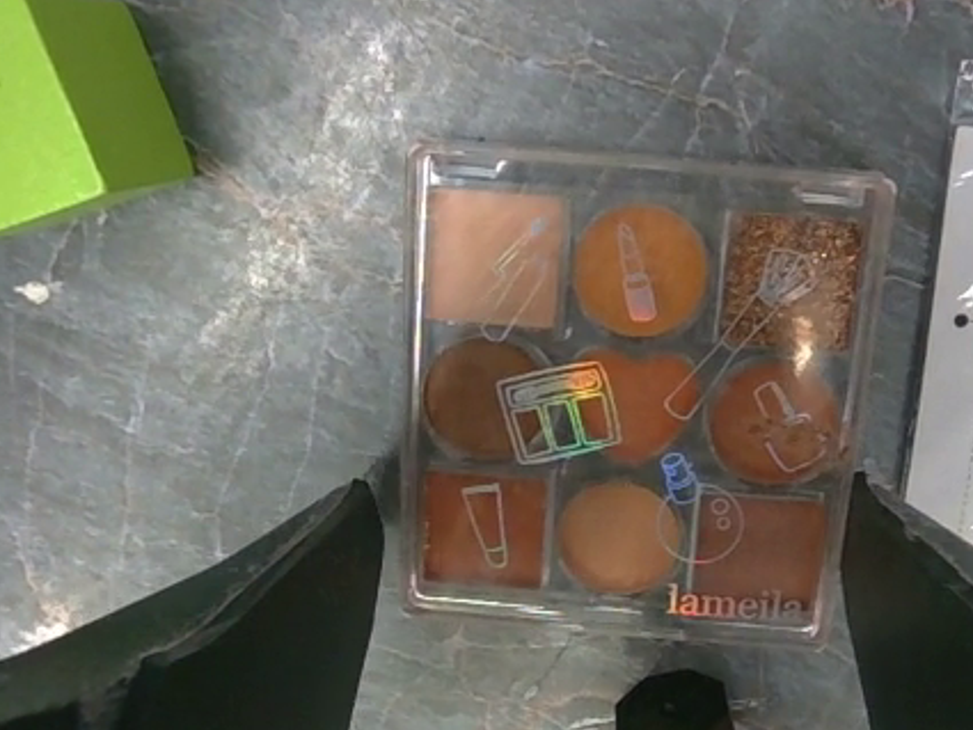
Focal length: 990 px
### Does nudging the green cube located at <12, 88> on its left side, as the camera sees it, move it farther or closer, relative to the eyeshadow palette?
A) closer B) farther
A

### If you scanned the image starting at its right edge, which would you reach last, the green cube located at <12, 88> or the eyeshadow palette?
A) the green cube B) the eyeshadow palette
A

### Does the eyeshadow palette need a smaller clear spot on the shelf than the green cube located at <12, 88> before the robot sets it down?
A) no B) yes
A

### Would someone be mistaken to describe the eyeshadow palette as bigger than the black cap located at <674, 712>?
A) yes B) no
B

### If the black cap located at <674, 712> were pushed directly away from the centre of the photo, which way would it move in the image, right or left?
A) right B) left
A

